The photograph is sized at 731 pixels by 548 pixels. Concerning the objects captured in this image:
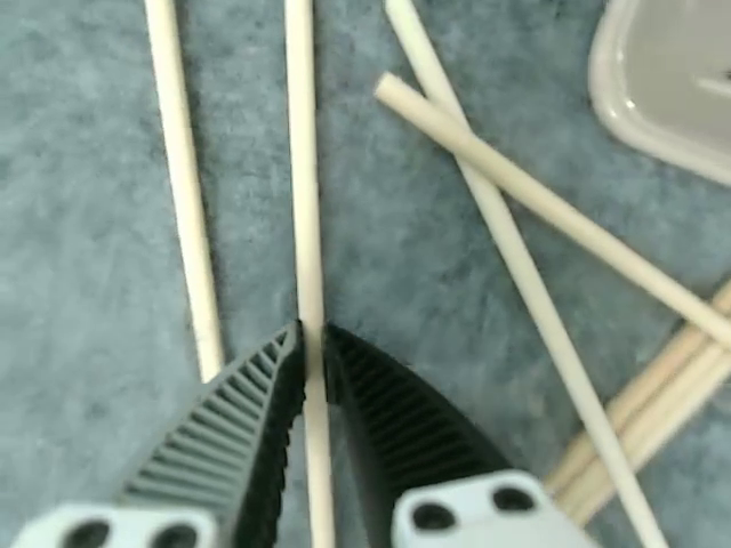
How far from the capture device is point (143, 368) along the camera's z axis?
12.4 cm

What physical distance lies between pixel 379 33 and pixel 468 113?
0.028 metres

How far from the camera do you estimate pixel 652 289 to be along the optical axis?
132 millimetres

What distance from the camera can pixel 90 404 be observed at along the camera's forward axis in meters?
0.124

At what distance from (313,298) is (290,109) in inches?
1.75

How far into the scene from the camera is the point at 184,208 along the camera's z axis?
120mm

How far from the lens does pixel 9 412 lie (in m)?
0.121

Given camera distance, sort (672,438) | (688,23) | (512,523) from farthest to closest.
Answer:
(672,438)
(688,23)
(512,523)

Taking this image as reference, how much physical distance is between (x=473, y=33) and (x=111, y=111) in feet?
0.278

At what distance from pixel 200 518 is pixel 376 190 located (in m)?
0.080

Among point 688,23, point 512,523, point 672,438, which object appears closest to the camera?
point 512,523

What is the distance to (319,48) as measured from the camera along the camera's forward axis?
0.119 metres

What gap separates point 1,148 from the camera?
113 mm

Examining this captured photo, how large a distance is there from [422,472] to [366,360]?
3.2 centimetres

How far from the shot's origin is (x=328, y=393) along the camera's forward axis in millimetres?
118

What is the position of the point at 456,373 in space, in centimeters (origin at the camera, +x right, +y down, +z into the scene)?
(2.3, 2.5, 13.3)

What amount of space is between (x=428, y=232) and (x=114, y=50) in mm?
82

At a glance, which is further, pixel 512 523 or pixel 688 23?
pixel 688 23

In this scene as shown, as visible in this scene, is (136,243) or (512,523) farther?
(136,243)

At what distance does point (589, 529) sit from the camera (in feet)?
0.460

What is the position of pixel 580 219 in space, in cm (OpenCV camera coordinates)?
(5.3, -1.4, 12.8)

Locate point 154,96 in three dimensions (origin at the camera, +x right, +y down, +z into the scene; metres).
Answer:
(-0.047, -0.040, 0.116)

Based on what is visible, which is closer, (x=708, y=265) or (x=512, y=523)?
(x=512, y=523)
